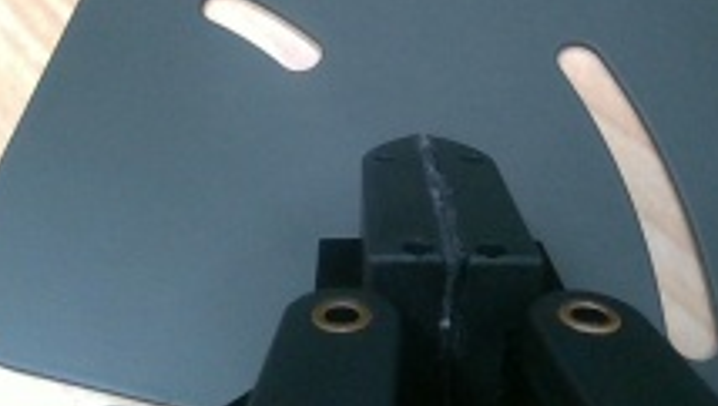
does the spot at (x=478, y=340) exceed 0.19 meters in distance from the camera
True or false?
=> False.
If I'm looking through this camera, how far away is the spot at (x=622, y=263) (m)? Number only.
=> 0.114
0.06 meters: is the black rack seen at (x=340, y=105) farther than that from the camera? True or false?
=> True.
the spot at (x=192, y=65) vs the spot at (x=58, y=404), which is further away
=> spot at (x=192, y=65)
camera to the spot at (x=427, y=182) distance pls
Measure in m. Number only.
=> 0.093
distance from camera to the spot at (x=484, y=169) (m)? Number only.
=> 0.095
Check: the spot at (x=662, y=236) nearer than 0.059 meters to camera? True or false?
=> False.
